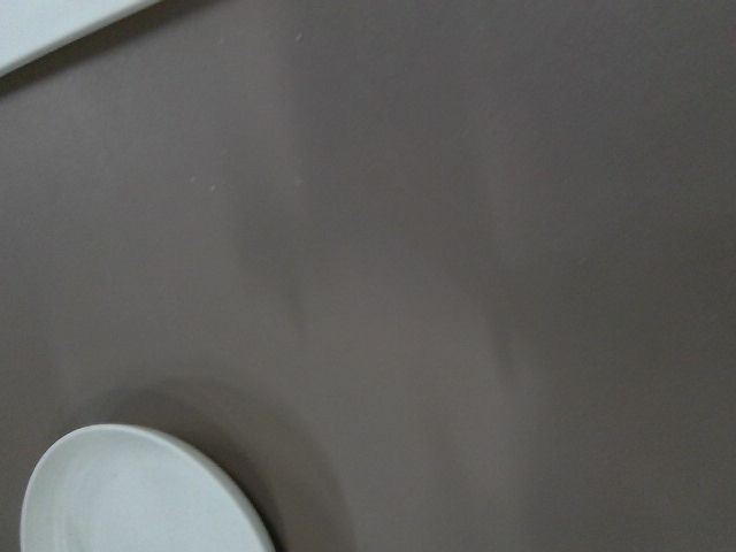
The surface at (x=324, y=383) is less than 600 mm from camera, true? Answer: yes
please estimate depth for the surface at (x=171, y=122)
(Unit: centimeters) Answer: 27.4 cm, roughly.
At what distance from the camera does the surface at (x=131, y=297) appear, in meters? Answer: The camera is 0.302 m from the surface at (x=131, y=297).
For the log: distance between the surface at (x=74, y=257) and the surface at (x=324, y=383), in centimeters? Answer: I get 17.5 cm.
